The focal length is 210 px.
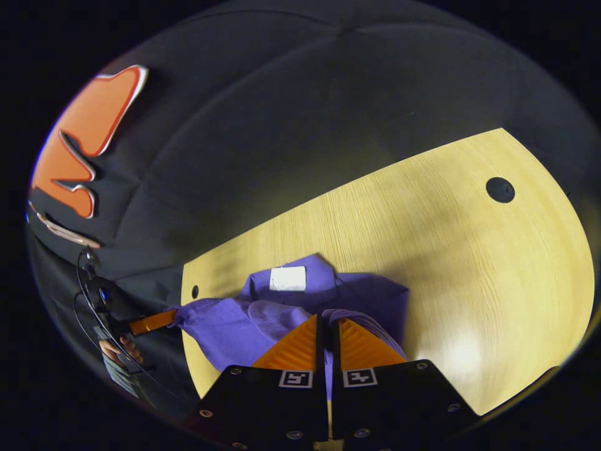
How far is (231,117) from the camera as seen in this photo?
18.6 cm

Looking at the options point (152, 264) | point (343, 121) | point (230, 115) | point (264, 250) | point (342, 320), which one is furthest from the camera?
point (152, 264)

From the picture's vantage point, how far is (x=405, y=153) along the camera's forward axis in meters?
0.31

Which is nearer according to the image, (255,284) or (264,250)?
(255,284)

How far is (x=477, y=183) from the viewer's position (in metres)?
0.24

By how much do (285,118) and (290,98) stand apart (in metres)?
0.03

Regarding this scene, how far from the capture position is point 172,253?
0.54 metres

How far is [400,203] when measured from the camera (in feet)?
1.04

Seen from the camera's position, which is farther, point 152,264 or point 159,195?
point 152,264

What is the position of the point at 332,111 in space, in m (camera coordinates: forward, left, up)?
(0.205, -0.035, 0.156)

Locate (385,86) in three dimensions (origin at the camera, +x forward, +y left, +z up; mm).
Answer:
(165, -93, 187)

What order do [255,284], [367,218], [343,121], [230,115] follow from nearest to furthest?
1. [230,115]
2. [343,121]
3. [367,218]
4. [255,284]

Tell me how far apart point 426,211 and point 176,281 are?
0.95 m

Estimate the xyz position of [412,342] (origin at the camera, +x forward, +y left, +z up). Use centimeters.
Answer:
(20.0, -15.0, -18.3)

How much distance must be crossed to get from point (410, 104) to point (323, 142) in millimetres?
142

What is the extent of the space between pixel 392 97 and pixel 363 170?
18.2 centimetres

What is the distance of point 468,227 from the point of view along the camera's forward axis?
0.23 meters

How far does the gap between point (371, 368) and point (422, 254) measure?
24.8cm

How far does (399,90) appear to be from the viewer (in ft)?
0.56

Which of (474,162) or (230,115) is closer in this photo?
(230,115)

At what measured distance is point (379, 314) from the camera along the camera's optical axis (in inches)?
9.58

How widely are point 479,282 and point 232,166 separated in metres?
0.40

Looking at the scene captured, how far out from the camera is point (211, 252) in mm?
605
